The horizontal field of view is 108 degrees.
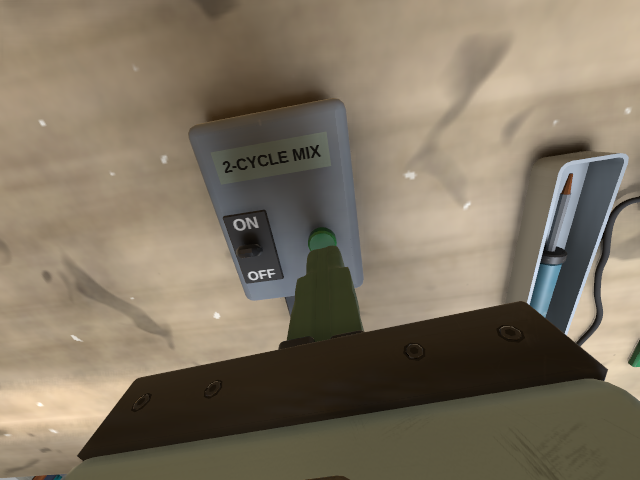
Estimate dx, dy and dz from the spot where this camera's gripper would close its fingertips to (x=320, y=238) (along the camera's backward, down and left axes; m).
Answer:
(-0.023, -0.015, 0.004)

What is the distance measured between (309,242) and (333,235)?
0.019 metres

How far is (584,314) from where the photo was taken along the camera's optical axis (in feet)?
0.907

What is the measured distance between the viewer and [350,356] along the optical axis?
57 mm

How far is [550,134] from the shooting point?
0.199 m

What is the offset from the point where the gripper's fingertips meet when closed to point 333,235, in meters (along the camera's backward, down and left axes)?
(-0.024, -0.017, -0.006)

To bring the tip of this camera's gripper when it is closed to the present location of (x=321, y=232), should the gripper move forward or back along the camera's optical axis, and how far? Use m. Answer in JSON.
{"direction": "forward", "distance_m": 0.021}

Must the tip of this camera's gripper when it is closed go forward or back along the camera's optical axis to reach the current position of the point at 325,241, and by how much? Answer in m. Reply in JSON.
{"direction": "forward", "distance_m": 0.024}

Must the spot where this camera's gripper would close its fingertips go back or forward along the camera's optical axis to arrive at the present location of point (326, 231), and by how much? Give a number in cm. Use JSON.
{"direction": "forward", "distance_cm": 2.2}

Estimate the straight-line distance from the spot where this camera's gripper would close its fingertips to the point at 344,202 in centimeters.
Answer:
4.9

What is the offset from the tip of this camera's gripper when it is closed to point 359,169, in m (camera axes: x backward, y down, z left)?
(-0.061, -0.077, -0.031)

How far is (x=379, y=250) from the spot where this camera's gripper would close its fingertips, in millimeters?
110

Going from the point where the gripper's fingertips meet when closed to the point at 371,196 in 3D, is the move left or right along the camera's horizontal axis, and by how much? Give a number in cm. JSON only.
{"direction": "right", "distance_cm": 4.5}

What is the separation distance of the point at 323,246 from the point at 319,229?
13 mm

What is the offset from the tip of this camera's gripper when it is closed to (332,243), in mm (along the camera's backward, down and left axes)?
(-24, -11, -5)

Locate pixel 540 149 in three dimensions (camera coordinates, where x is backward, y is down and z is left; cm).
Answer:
(-20.3, -7.8, -19.1)

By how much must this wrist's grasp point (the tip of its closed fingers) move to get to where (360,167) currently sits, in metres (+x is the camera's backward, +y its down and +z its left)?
(-0.060, -0.079, -0.032)

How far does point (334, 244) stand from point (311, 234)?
0.019 meters

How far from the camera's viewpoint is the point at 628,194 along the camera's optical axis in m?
0.218

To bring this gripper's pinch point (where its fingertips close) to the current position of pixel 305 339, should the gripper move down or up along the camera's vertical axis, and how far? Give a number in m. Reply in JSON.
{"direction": "down", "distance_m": 0.020}
